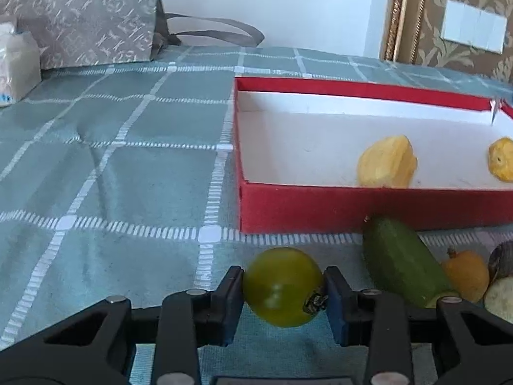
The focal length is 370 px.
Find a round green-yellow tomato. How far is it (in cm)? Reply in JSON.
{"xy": [284, 286], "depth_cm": 13.0}
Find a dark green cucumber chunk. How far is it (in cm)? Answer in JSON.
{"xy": [402, 261], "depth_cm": 15.8}
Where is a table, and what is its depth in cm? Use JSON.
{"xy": [68, 165], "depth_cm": 24.4}
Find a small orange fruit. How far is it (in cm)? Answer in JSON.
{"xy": [466, 275], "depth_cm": 16.0}
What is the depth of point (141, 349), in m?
0.128
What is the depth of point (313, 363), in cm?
14.1
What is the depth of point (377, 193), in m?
0.195
